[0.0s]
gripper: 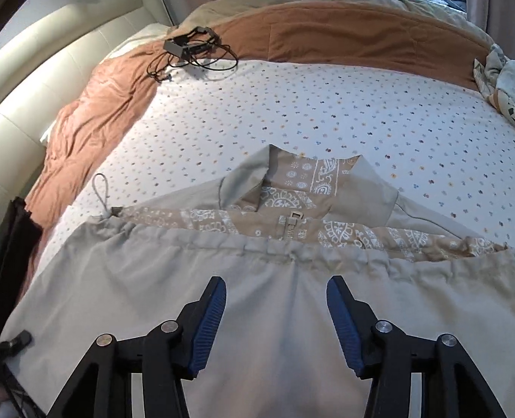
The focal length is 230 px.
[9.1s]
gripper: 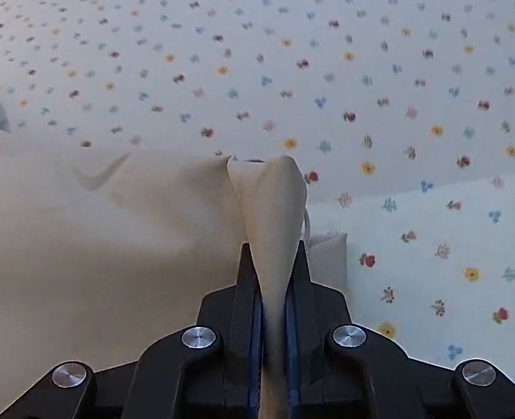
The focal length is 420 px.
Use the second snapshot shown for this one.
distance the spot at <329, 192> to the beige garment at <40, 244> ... 149 mm
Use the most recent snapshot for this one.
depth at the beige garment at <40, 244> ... 180 mm
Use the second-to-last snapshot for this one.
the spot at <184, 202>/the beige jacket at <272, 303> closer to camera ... the beige jacket at <272, 303>
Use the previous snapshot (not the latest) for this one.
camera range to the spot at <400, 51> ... 438 mm
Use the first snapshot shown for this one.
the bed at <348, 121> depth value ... 344 mm
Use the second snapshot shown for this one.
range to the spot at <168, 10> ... 322 mm
